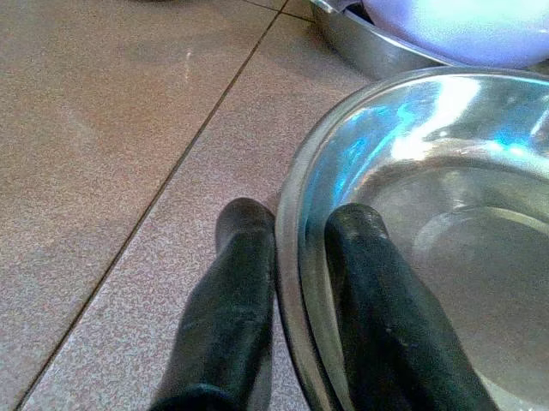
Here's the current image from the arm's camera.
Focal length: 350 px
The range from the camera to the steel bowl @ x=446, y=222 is 0.139m.
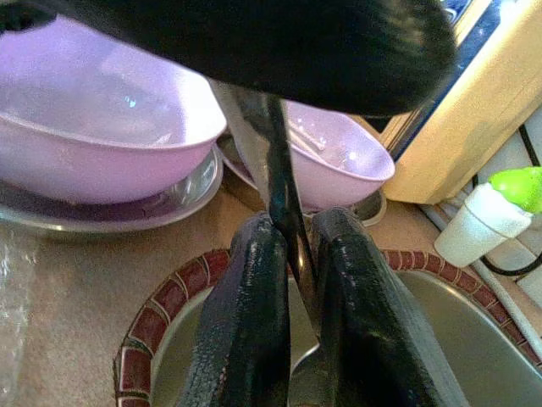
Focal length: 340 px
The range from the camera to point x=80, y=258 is 0.164m.
